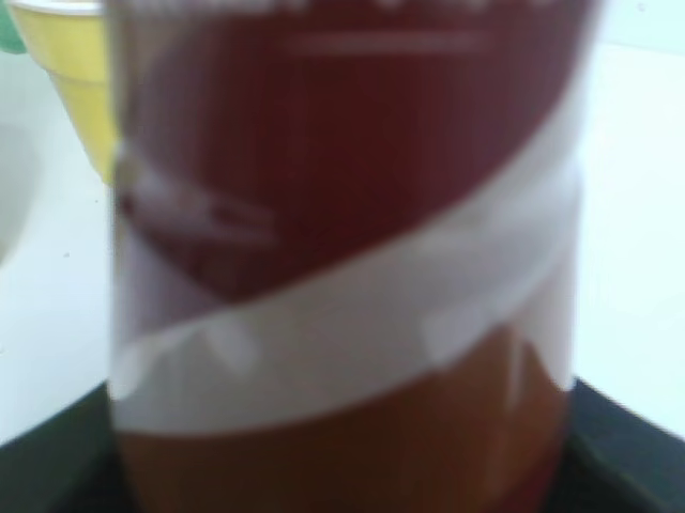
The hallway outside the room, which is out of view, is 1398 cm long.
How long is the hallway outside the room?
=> 1398 cm
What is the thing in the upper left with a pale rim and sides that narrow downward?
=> A yellow cup
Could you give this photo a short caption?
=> Blurry close-up of a striped object
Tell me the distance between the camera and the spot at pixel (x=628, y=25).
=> Its depth is about 12.0 inches.
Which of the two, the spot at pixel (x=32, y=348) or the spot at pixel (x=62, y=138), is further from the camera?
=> The spot at pixel (x=62, y=138) is further away.
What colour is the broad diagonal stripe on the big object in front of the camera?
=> White or pale grey
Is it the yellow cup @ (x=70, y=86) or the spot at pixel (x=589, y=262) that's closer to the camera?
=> Closer: the yellow cup @ (x=70, y=86)
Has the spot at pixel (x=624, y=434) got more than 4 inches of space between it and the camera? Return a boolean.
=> false
